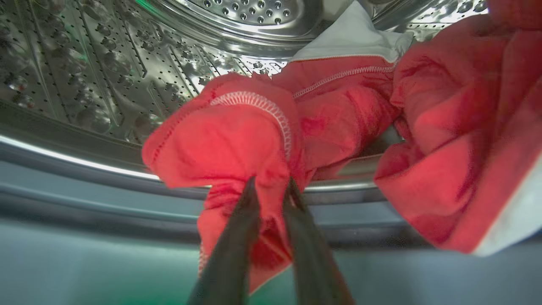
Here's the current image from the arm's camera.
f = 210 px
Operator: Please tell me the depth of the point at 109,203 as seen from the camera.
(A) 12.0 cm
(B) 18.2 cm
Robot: A
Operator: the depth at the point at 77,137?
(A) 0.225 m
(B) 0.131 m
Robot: B
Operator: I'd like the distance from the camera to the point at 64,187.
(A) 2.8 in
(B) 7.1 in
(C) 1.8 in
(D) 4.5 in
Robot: D
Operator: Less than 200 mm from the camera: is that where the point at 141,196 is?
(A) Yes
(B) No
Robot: A
